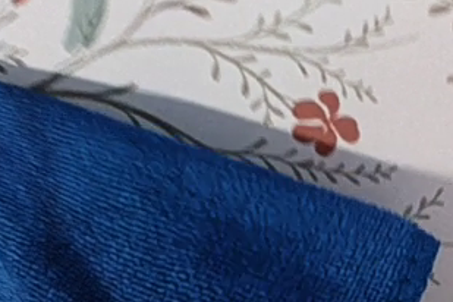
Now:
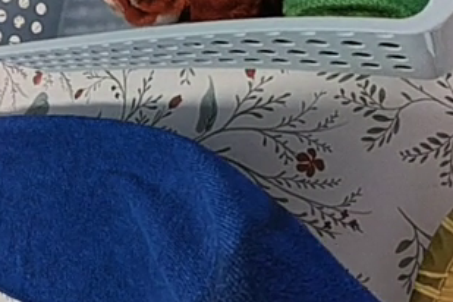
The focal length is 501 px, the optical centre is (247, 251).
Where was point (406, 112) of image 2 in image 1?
out of view
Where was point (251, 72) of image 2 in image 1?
out of view
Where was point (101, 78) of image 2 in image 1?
out of view
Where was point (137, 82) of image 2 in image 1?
out of view
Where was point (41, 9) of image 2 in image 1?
out of view
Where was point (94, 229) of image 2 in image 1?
out of view
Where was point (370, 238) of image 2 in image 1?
out of view
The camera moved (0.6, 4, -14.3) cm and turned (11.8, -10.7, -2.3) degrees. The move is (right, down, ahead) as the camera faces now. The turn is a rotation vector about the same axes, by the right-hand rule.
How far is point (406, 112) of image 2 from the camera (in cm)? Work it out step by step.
In image 1: out of view, so can't triangulate
Depth ≈ 22.4 cm
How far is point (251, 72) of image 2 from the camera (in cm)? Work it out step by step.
In image 1: out of view, so can't triangulate
Depth ≈ 26.0 cm
